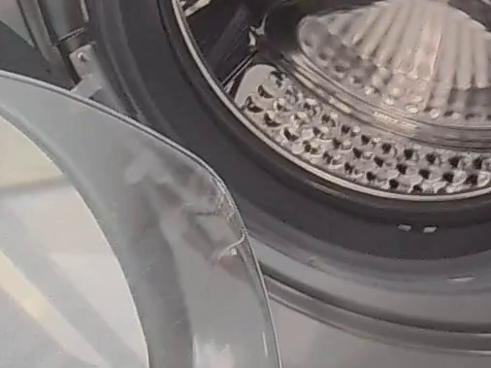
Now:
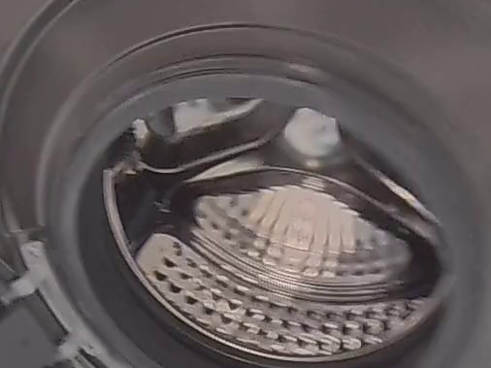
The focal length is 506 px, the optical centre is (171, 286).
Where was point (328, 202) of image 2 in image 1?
[456, 19]
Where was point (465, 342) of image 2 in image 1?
out of view
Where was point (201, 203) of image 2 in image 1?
[303, 26]
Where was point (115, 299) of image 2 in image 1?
[185, 116]
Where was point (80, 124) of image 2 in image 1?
out of view
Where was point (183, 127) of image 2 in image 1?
out of view
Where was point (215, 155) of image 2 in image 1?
out of view
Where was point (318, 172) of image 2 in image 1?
out of view
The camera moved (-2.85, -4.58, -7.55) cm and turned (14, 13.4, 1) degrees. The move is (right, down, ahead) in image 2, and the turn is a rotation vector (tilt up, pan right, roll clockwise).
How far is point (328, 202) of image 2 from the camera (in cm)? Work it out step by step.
Same point in image 1: (456, 19)
Lens distortion: too large to triangulate
Depth by eye ~ 60.1 cm
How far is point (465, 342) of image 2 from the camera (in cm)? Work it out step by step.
Same point in image 1: out of view, so can't triangulate
Depth by eye ~ 30.8 cm
